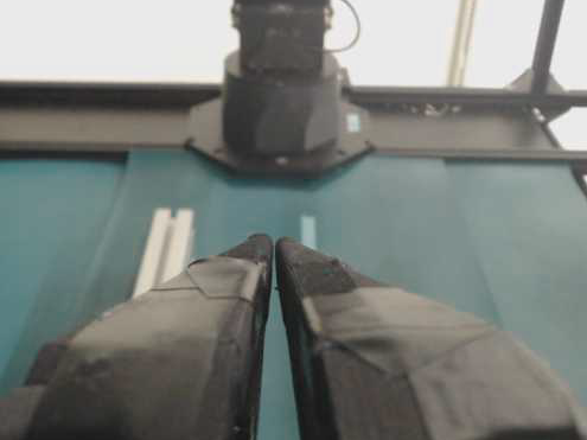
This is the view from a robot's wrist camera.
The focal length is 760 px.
1. how far the spot at <376, 169> from the spot at <126, 242>
A. 41.6 centimetres
B. 27.5 centimetres
C. 62.9 centimetres
D. 18.2 centimetres
B
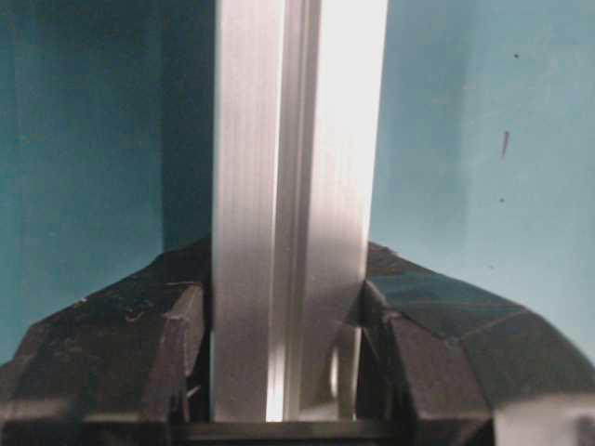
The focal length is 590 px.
2. how far the rail seen at <288, 214> from the spot at <232, 111>
[cm]
2.3 centimetres
